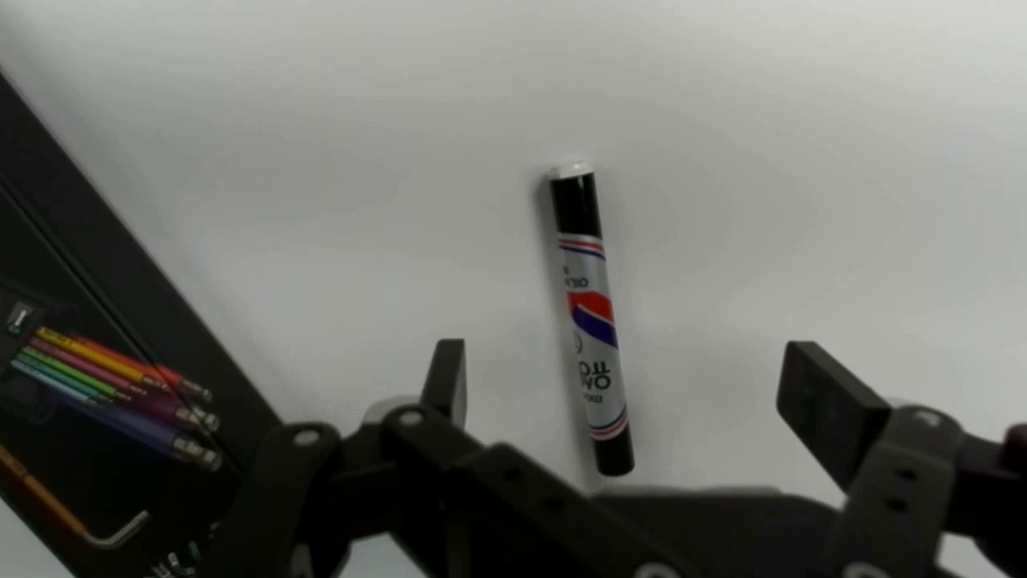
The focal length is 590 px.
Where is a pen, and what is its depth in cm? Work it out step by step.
Position in the image: (590, 321)
Edge pixels: (569, 163), (615, 475)
Span in pixels = sqrt((615 - 569)**2 + (475 - 163)**2) = 315 px
Real span ~ 11.9 cm
Distance from the camera = focal length * real span / span in pixels = 590 * 11.9 / 315 = 22.3 cm
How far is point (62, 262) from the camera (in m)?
0.20
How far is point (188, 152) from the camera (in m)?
0.22
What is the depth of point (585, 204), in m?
0.20
